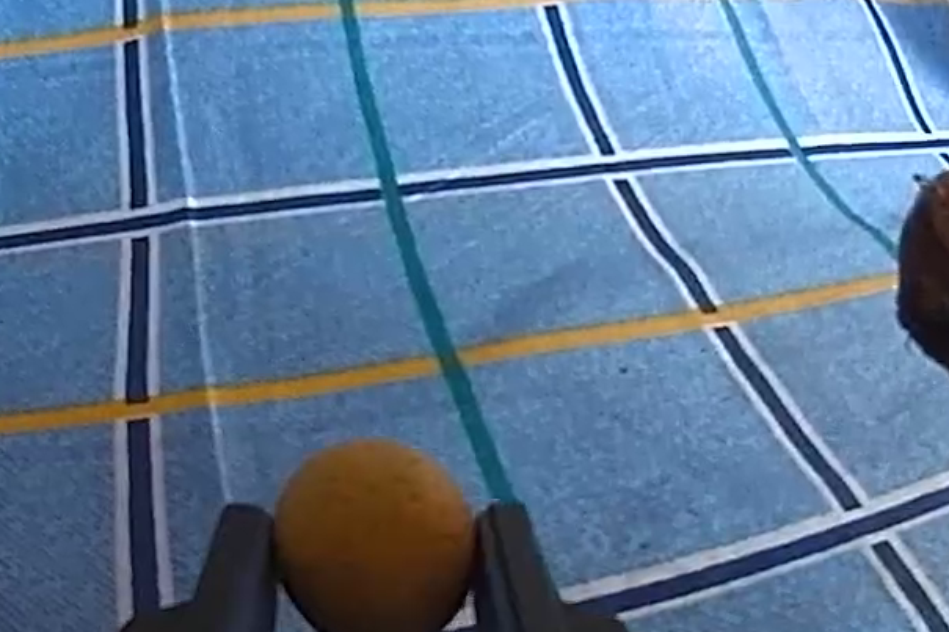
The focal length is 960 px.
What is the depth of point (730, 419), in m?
0.225
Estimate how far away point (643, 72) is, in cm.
34.2
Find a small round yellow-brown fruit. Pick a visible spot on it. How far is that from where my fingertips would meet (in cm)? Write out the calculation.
Where the fingertips would meet: pixel (371, 542), depth ≈ 13.1 cm
Small round yellow-brown fruit: pixel (369, 518), depth ≈ 11.0 cm
Forward = object depth − fingertip depth = 11.0 − 13.1 = -2.1 cm
Right of the fingertips ≈ 0.0 cm
Down from the fingertips ≈ -0.8 cm
Straight-line distance = √(forward² + right² + down²) = √((-2.1)² + 0.0² + (-0.8)²) = 2.2 cm
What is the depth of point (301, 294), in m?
0.265
